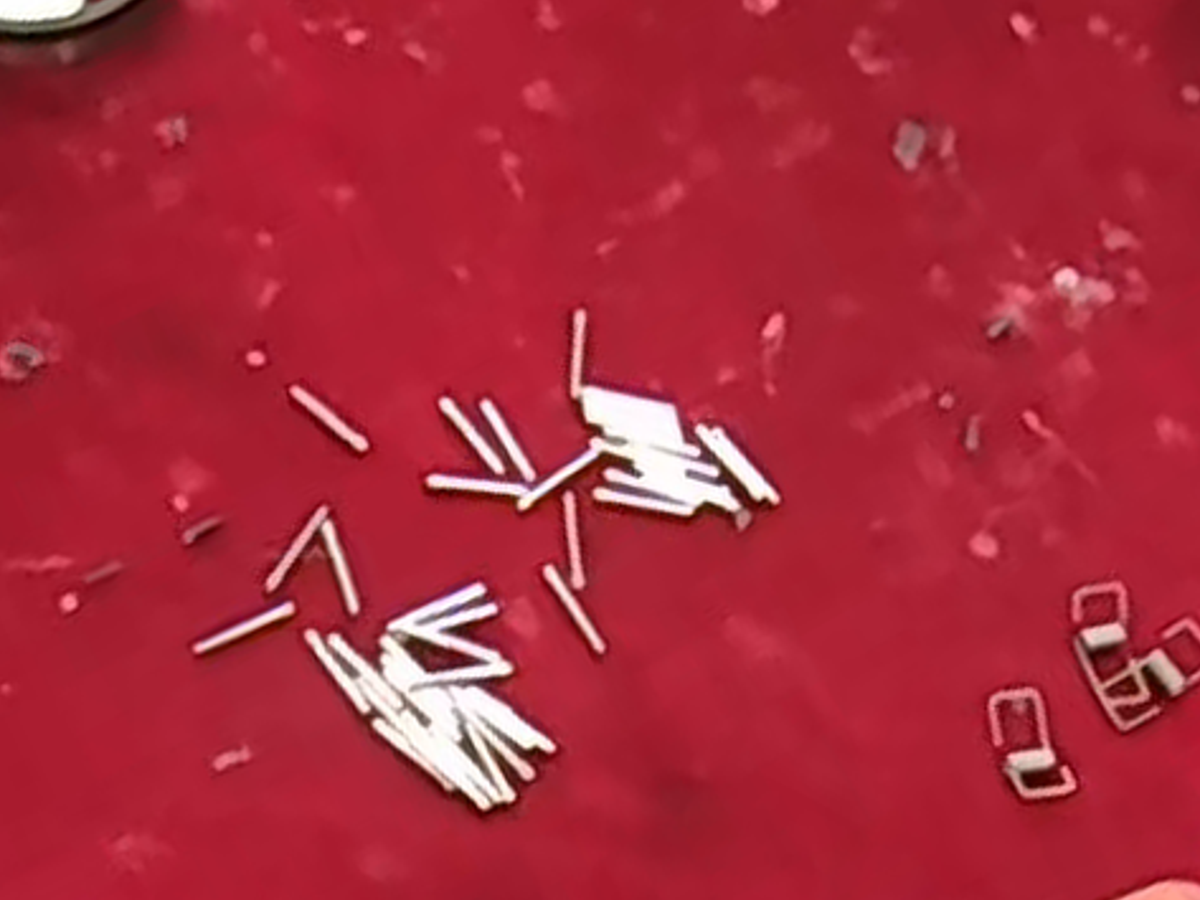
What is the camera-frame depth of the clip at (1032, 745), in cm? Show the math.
Edge pixels: (1002, 689), (1052, 803)
True size parallel to the image plane ≈ 2.4 cm
Apparent size = √((1052 − 1002)² + (803 − 689)²) = 124 px
Focal length ≈ 1880 px
Depth = focal length × true size / apparent size = 1880 × 2.4 / 124 = 36.4 cm
